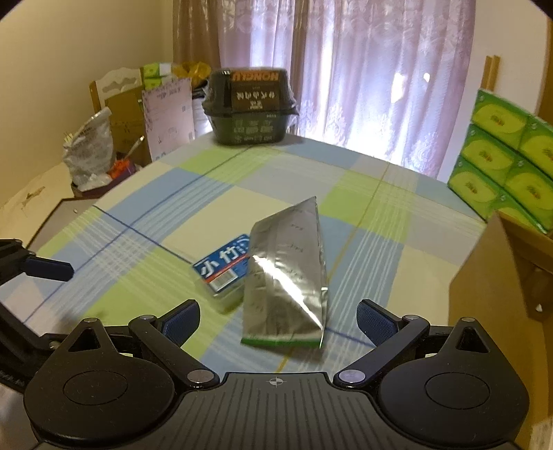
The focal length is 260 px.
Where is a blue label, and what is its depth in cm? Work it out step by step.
Position in the image: (221, 267)
Endpoints: (203, 280), (248, 251)
Size in pixels = sqrt((248 - 203)^2 + (280 - 251)^2) = 54 px
True size: about 5.7 cm
Distance from the camera = focal length * true size / size in pixels = 260 * 5.7 / 54 = 27.4 cm
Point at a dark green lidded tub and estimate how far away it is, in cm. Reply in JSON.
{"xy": [251, 107], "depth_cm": 48.4}
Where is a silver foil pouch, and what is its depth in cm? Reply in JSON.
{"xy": [287, 277], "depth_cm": 23.7}
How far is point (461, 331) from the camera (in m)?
0.07
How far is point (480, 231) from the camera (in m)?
0.38
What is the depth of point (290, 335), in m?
0.21
